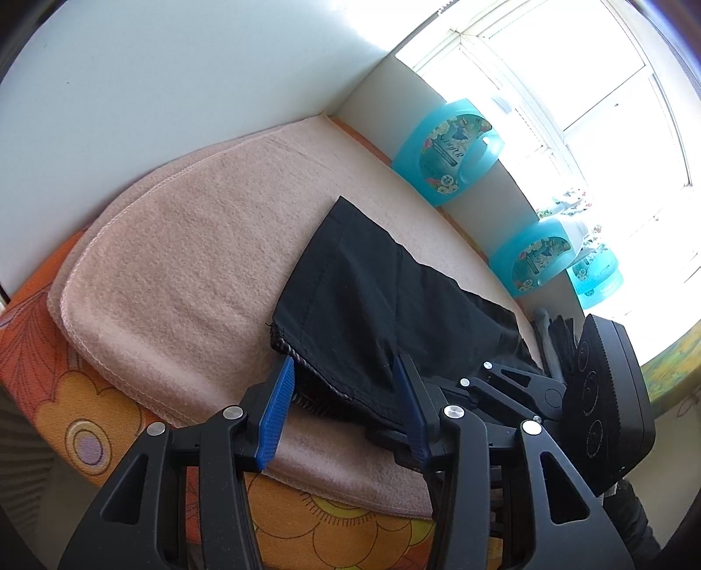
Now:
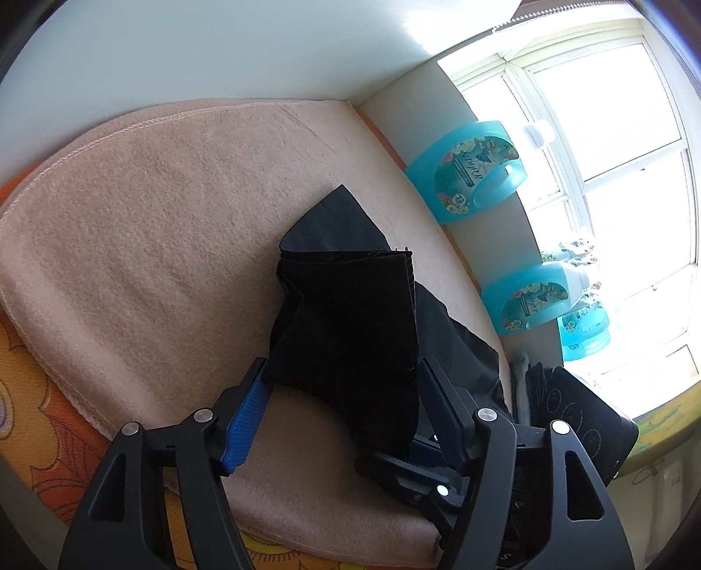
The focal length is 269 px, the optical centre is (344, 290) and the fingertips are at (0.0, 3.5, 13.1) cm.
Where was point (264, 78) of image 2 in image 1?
[248, 116]
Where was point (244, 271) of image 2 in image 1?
[281, 287]
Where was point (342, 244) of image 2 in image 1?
[355, 247]
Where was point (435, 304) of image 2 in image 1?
[446, 282]
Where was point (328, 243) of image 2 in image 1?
[343, 247]
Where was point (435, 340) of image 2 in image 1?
[453, 312]
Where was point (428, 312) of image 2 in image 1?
[441, 290]
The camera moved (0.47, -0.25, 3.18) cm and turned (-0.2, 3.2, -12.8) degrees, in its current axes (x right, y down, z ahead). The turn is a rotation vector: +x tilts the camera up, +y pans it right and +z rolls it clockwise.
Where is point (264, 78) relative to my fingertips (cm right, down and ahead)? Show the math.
In image 1: (248, 116)
Lens distortion: too large to triangulate
Estimated depth ≈ 17.4 cm
Right of the camera ≈ -7.1 cm
Down from the camera ≈ -18.8 cm
Offset = (right, down, depth) − fingertips = (-7.1, -18.8, 17.4) − (0.0, 3.5, 13.1) = (-7.1, -22.3, 4.3) cm
Between the fingers? no
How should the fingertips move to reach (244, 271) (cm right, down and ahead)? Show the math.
In image 1: (281, 287)
Lens distortion: too large to triangulate
Estimated depth ≈ 13.1 cm
Right of the camera ≈ -5.2 cm
Down from the camera ≈ -1.0 cm
Offset = (right, down, depth) − fingertips = (-5.2, -1.0, 13.1) − (0.0, 3.5, 13.1) = (-5.2, -4.5, 0.0) cm
Between the fingers? no
